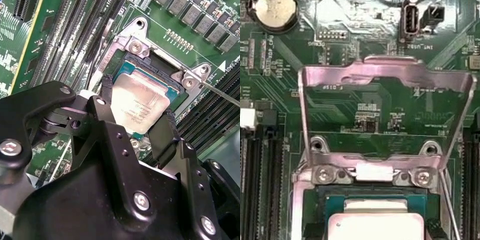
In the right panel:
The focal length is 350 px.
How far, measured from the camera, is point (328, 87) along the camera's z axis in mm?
168

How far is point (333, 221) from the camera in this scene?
6.03 inches

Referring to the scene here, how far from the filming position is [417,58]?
0.173m

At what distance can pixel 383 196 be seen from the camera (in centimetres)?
15.8

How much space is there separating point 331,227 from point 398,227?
0.029 m

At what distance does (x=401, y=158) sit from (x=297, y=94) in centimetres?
5.9

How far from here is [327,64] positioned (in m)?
0.168

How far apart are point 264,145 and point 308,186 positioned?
2.8cm

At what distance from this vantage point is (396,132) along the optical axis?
169mm

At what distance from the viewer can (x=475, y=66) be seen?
0.555ft

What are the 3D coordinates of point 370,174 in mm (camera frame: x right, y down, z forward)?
(5, 25, 163)

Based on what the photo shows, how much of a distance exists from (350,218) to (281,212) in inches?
1.41

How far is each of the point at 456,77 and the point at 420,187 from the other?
56mm

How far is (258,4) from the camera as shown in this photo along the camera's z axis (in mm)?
162

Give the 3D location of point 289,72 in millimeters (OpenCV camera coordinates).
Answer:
(-35, -24, 168)

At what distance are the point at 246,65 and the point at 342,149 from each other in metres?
0.063

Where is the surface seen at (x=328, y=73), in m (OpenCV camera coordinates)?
(-0.015, -0.023, 0.164)

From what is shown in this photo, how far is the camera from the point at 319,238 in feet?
0.447
